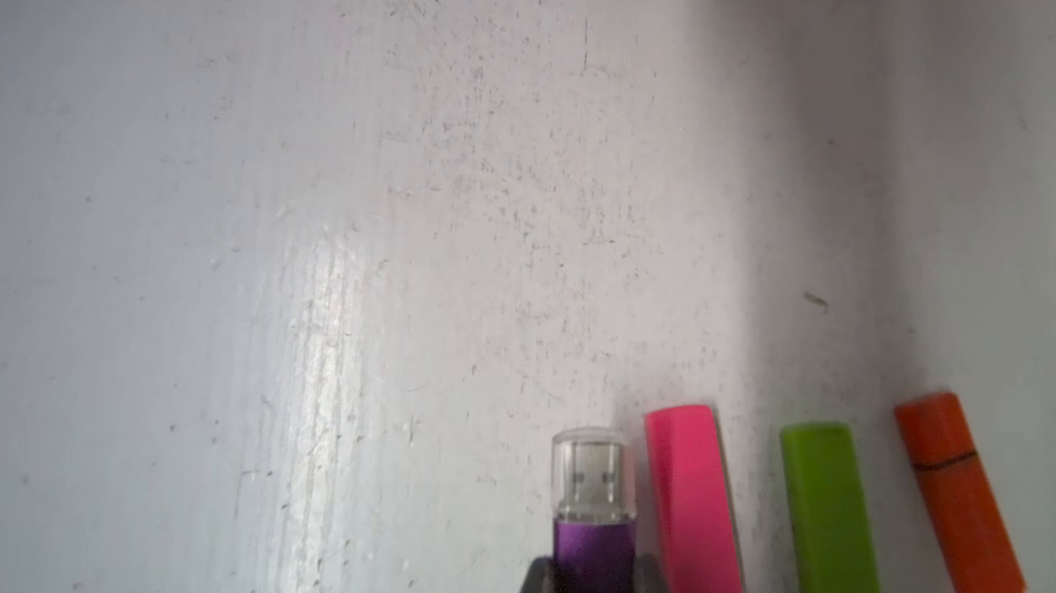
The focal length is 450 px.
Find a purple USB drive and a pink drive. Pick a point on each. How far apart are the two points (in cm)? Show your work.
Purple USB drive: at (594, 499), depth ≈ 9.1 cm
Pink drive: at (688, 476), depth ≈ 11.9 cm
Difference in the image plane ≈ 2.5 cm
Depth difference = 11.9 − 9.1 = 2.8 cm
Total distance = √(difference in the image plane² + depth difference²) = √(2.5² + 2.8²) = 3.8 cm
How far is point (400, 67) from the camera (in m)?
0.140
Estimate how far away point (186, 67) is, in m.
0.133
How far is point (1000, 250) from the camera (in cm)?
15.1
